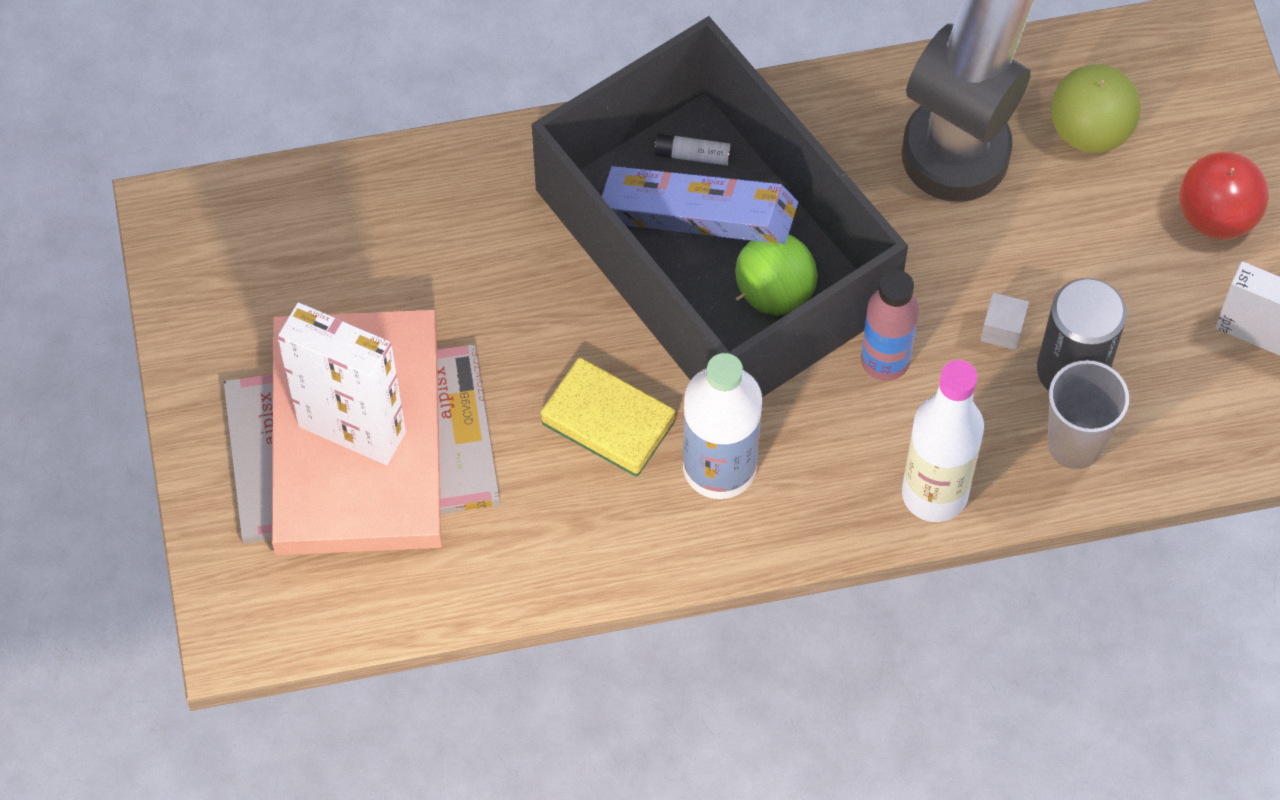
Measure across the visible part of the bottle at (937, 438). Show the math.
Physical size ≈ 5.9 cm
Edges: (912, 433), (979, 448)
Size in the image = sqrt((979 - 912)^2 + (448 - 433)^2) = 69 px
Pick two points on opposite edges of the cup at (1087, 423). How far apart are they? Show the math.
Physical size ≈ 9.8 cm
Edges: (1086, 466), (1090, 361)
Size in the image = sqrt((1090 - 1086)^2 + (466 - 361)^2) = 105 px
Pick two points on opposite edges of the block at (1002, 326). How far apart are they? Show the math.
Physical size ≈ 4.6 cm
Edges: (998, 345), (1010, 297)
Size in the image = sqrt((1010 - 998)^2 + (345 - 297)^2) = 49 px
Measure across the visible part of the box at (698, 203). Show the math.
Physical size ≈ 5.3 cm
Edges: (695, 233), (702, 176)
Size in the image = sqrt((702 - 695)^2 + (233 - 176)^2) = 57 px
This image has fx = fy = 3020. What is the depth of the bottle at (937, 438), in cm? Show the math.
Distance = focal length * physical size / size in the image = 3020 * 5.9 / 69 = 258.2 cm
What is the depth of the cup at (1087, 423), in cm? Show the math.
Distance = focal length * physical size / size in the image = 3020 * 9.8 / 105 = 281.9 cm
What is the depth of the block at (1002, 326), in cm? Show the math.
Distance = focal length * physical size / size in the image = 3020 * 4.6 / 49 = 283.5 cm
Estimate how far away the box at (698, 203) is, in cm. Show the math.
Distance = focal length * physical size / size in the image = 3020 * 5.3 / 57 = 280.8 cm
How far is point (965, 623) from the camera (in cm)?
345.0
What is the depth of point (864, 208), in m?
2.70
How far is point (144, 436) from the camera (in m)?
3.56
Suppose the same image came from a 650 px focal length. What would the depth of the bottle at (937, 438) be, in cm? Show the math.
Distance = focal length * physical size / size in the image = 650 * 5.9 / 69 = 55.6 cm
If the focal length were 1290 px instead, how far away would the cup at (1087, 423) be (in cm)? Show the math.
Distance = focal length * physical size / size in the image = 1290 * 9.8 / 105 = 120.4 cm
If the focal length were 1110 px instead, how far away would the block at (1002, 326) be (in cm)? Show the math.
Distance = focal length * physical size / size in the image = 1110 * 4.6 / 49 = 104.2 cm
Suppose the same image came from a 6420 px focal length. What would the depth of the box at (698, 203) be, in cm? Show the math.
Distance = focal length * physical size / size in the image = 6420 * 5.3 / 57 = 596.9 cm
